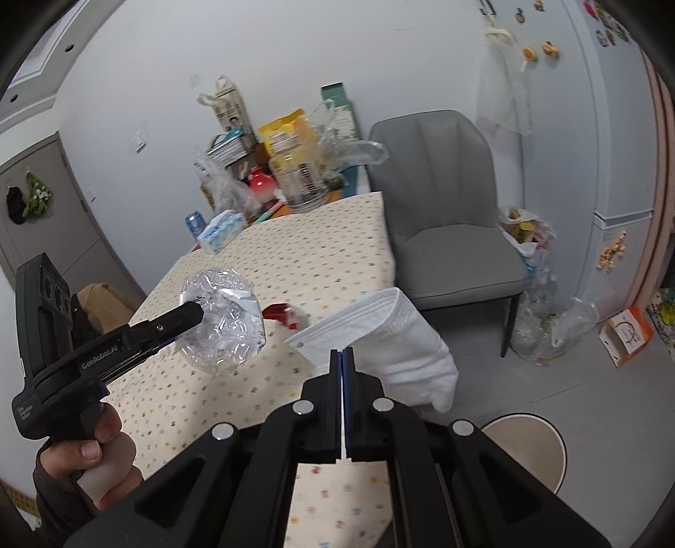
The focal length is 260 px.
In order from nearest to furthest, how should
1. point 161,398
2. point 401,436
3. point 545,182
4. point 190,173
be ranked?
point 401,436 < point 161,398 < point 545,182 < point 190,173

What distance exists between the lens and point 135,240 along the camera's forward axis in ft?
4.46

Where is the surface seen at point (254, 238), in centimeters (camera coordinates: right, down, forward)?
(-22.1, -13.5, 65.4)

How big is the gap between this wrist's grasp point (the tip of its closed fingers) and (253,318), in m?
0.10

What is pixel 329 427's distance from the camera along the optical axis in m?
0.07

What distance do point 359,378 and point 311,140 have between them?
0.68m

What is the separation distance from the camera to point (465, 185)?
0.84 m

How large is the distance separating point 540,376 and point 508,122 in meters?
1.05

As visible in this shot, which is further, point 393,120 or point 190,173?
point 190,173

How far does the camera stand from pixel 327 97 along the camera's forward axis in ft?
2.55

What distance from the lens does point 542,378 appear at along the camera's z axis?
0.74 metres

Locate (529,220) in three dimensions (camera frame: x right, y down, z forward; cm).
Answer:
(86.0, -30.9, 89.7)

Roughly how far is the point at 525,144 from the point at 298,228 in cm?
103.3

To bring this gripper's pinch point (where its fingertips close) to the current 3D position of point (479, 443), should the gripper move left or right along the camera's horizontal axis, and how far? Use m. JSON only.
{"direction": "right", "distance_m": 0.040}

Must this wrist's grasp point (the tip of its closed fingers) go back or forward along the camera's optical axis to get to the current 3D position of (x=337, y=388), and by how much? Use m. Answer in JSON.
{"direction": "back", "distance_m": 0.037}

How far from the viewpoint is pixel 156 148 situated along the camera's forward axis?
0.97m

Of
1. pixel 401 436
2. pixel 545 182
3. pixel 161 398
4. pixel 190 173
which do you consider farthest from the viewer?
pixel 190 173

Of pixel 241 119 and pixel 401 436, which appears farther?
pixel 241 119

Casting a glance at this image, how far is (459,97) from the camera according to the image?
2.468ft

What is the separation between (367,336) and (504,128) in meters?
1.19

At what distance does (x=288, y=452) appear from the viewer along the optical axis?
5.9 centimetres

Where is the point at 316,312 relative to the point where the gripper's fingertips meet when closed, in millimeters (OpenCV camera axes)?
(-29, -5, 218)

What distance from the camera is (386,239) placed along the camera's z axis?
1.558 ft

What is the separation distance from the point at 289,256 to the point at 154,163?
1.21 metres

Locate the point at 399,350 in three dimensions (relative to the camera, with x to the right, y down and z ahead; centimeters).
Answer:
(3.9, 3.8, 15.6)

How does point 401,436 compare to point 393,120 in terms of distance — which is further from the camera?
point 393,120

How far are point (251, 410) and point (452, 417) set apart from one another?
0.83 metres
